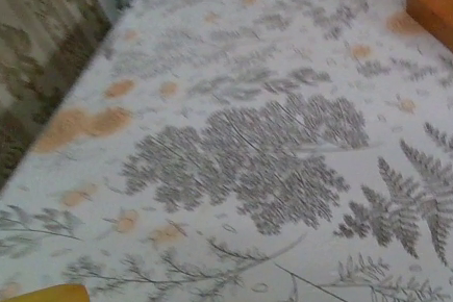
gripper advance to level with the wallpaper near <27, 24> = 32.8 cm
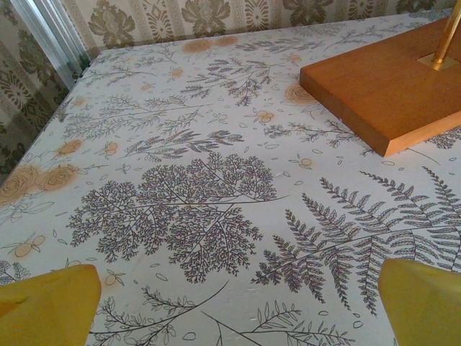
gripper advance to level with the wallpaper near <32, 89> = 31.7 cm
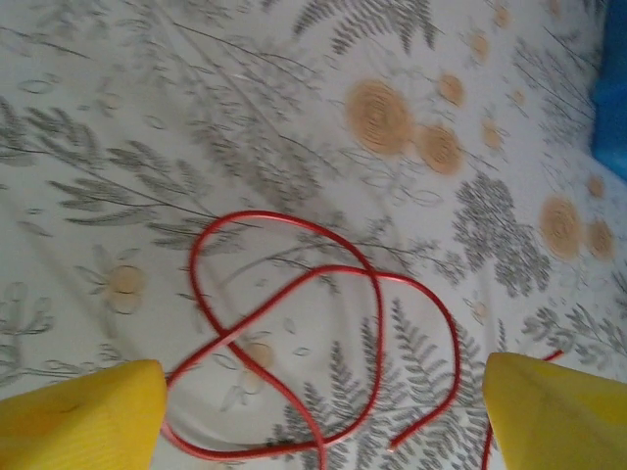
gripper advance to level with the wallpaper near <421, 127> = 14.2 cm
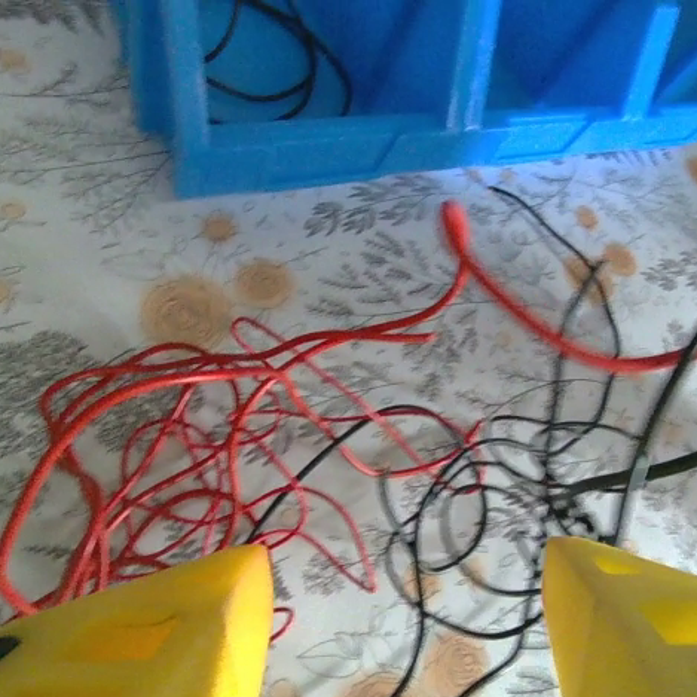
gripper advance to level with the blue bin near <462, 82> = 26.1 cm
